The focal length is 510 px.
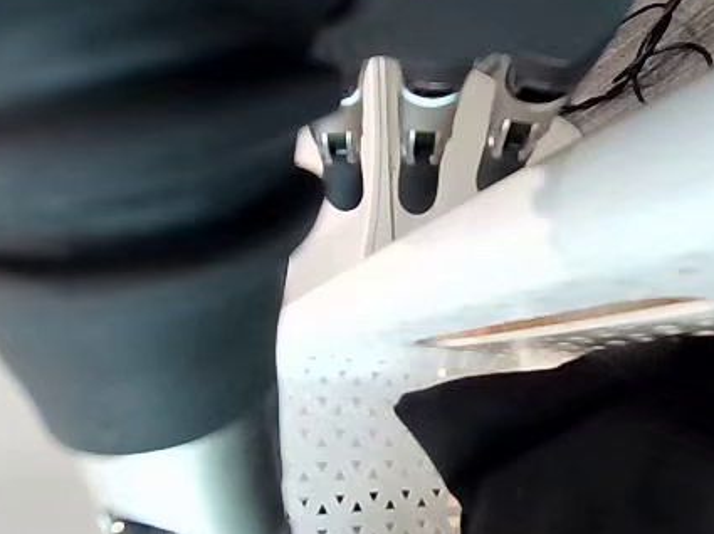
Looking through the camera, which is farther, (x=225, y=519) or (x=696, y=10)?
(x=696, y=10)

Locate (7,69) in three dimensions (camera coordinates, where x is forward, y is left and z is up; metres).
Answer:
(0.040, 0.026, 0.015)

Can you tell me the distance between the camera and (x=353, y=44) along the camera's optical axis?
0.061 metres

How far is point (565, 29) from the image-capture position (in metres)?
0.072

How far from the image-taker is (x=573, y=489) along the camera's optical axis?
128mm

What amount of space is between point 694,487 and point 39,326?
127mm

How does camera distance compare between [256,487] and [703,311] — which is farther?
[703,311]

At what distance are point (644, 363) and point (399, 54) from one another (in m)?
0.123

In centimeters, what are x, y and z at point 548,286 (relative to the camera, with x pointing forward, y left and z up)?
(11.7, -4.5, -0.5)

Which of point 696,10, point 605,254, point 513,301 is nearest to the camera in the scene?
point 605,254

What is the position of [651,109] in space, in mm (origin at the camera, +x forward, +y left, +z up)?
(83, -50, 27)

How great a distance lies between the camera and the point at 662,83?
623 millimetres

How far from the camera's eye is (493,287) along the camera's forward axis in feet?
0.420

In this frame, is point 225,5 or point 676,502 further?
point 676,502

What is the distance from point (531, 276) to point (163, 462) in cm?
8.7

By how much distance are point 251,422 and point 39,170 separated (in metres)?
0.035

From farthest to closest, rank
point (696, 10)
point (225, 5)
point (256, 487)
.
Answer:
1. point (696, 10)
2. point (256, 487)
3. point (225, 5)

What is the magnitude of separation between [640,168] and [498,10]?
0.039m

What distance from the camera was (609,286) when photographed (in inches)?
4.26

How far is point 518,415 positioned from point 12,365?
13.7 centimetres

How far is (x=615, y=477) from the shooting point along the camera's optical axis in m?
0.125

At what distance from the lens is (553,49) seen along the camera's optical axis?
0.076m

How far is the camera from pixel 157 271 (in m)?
0.048
